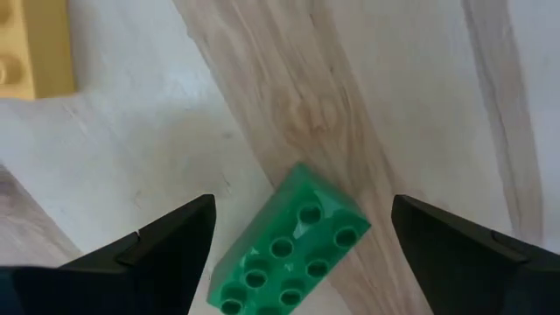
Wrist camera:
Query: Which has fewer pixel columns between it and the image's left edge: the green studded brick at x=310, y=224 or the yellow brick at x=36, y=55?
Result: The yellow brick.
Query: After rotating the image 180 degrees, does the green studded brick at x=310, y=224 appear to the left of the yellow brick at x=36, y=55?
Result: Yes.
Query: A caption banner slides in from one edge of the photo. From which edge, bottom or top, must it come to cover the yellow brick at x=36, y=55 before the green studded brick at x=310, y=224?
Result: Top.
